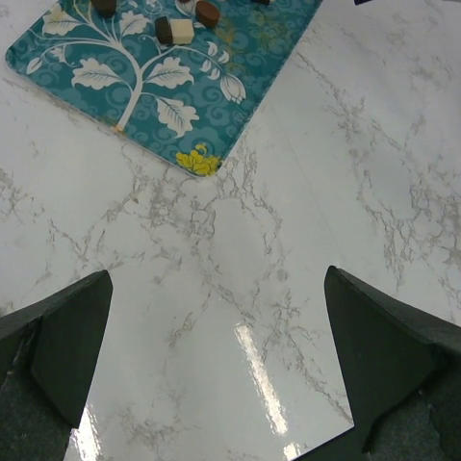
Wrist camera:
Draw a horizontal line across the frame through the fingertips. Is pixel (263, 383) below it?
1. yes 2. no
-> 1
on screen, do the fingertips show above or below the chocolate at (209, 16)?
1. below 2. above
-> 1
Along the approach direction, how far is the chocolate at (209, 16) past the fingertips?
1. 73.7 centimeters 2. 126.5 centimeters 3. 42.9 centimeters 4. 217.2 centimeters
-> 3
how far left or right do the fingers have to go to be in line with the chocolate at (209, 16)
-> Left by 1.1 centimeters
